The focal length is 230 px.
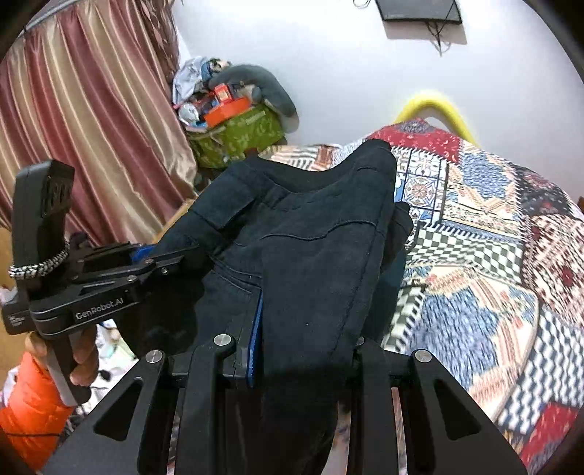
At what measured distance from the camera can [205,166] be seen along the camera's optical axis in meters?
1.547

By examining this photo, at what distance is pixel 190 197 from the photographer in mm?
1437

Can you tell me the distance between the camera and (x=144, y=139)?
1.173 m

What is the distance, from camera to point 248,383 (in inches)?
2.68

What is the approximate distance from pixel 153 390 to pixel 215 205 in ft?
0.538

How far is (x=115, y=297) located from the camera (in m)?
0.098

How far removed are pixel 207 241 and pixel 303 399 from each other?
15.0 centimetres

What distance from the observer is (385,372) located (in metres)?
0.061

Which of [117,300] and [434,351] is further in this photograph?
[434,351]

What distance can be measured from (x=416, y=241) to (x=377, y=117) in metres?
1.076

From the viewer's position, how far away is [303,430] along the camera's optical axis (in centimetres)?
7.0

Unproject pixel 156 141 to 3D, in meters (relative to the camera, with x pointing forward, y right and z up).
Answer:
(1.298, -0.911, 0.718)

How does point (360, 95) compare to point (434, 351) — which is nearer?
point (434, 351)

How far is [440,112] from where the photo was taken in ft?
2.665

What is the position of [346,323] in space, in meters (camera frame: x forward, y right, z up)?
(0.085, 0.025, -0.033)

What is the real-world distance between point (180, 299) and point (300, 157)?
74.5 cm

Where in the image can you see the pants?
(314, 234)

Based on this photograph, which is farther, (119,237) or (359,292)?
(119,237)

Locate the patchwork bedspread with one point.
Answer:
(482, 256)
